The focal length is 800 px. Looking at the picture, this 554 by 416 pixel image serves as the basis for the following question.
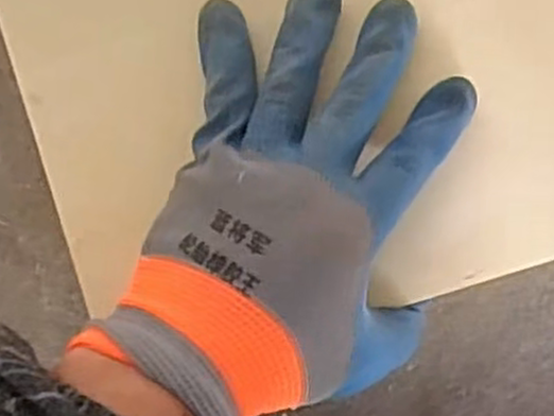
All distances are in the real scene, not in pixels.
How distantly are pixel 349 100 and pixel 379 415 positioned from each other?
0.769 ft

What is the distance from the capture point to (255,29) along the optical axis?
37.5 cm

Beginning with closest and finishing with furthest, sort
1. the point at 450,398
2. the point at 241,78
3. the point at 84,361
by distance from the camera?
the point at 84,361 < the point at 241,78 < the point at 450,398

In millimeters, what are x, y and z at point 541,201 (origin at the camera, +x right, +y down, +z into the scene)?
(128, -3, 372)

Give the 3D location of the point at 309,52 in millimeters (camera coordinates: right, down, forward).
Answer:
(15, -68, 352)

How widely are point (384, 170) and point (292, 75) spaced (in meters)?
0.057

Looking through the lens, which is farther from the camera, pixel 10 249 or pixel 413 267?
pixel 10 249

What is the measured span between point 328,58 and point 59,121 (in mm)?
122

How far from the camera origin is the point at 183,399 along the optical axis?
1.006 ft

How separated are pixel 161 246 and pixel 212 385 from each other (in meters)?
0.068

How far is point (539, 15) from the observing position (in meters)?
0.375

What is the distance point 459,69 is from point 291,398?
171 mm

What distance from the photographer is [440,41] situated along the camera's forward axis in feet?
1.228

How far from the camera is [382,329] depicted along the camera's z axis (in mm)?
351

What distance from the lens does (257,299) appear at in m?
0.316

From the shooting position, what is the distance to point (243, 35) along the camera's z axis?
1.198 feet

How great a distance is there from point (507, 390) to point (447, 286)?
160 mm

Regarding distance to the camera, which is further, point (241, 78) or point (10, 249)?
point (10, 249)

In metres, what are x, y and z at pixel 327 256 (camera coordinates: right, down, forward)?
(0.021, 0.019, 0.319)

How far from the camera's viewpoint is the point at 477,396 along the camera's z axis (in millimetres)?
491

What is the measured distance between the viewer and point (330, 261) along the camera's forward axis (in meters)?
0.320

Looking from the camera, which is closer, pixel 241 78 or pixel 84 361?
pixel 84 361

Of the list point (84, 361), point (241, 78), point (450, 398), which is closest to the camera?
point (84, 361)
